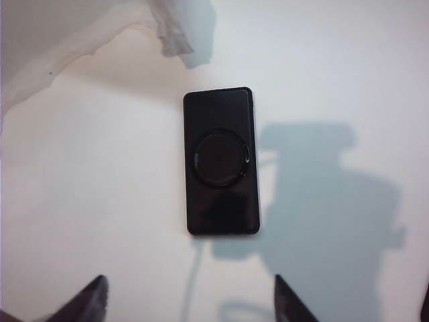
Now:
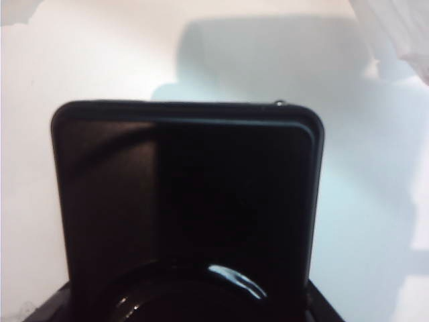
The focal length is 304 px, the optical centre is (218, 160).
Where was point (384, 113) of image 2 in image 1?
[193, 82]
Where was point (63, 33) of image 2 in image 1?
[64, 87]
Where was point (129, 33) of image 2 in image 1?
[90, 80]
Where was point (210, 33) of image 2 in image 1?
[121, 71]
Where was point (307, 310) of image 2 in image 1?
on the gripper
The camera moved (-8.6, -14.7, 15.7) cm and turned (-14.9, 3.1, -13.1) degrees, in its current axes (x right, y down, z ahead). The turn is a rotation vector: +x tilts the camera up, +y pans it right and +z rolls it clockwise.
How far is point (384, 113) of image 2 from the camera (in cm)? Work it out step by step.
Same point in image 1: (193, 82)
Lens distortion: small
With the camera's turn undone = (193, 82) rotated by (14.9, -3.1, 13.1) degrees = (203, -17)
Parallax in x = 203 - 384 = -181 px
Pixels from centre = 203 - 218 = -15 px
Depth = (focal length × move right - pixels from centre × move ahead) / parallax = (304 × (-8.6) - (-15) × 15.7) / (-181) = (-2614.4 - (-235.5)) / (-181) = -2378.9 / (-181) = 13.1 cm
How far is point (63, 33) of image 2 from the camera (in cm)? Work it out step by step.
Same point in image 1: (64, 87)
Lens distortion: small
With the camera's turn undone = (64, 87) rotated by (14.9, -3.1, 13.1) degrees = (56, -50)
Parallax in y = -50 - 33 = -83 px
Pixels from centre = -50 - 160 = -210 px
Depth = (focal length × move down - pixels from centre × move ahead) / parallax = (304 × (-14.7) - (-210) × 15.7) / (-83) = (-4468.8 - (-3297)) / (-83) = -1171.8 / (-83) = 14.1 cm
